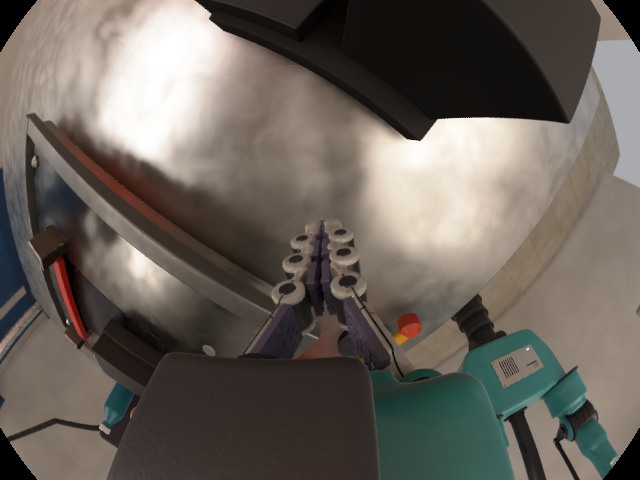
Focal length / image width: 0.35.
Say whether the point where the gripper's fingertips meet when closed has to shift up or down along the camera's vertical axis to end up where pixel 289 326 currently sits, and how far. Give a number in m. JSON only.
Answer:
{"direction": "down", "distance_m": 0.032}

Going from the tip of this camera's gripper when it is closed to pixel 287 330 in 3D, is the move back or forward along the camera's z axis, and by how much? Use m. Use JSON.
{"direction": "back", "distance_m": 0.067}

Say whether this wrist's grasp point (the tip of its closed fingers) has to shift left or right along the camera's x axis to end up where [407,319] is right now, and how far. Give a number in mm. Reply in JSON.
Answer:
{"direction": "right", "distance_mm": 106}

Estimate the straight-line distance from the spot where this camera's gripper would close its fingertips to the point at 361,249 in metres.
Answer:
0.104

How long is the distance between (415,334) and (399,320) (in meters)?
0.029

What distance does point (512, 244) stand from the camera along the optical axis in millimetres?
233

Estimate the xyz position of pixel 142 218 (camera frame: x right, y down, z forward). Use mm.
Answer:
(-183, -22, 179)

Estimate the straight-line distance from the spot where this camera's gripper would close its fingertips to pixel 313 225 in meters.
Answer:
0.015

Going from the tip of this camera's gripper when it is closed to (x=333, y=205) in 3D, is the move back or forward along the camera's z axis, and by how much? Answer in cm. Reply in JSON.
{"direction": "forward", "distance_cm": 7.3}

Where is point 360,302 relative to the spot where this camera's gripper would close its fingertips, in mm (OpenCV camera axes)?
(12, 20, -70)

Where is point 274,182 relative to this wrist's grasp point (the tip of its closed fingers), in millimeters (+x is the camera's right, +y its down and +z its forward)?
(-48, -60, 64)

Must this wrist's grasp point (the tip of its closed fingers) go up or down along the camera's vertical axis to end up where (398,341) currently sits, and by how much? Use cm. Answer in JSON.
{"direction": "down", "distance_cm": 12.7}

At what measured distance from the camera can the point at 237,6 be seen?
8.9cm

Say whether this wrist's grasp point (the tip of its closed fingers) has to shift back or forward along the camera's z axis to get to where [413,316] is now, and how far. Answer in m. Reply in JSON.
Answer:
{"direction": "forward", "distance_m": 0.106}

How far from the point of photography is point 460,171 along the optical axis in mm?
198

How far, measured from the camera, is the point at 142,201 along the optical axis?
0.219m

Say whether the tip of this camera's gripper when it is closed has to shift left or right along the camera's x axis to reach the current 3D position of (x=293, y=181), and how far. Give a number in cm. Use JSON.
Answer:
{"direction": "left", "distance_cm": 2.9}

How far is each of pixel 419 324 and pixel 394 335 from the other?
0.037 metres

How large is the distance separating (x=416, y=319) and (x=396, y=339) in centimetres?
3.6

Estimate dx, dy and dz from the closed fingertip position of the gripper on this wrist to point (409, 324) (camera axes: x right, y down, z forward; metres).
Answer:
(0.106, 0.101, 0.096)
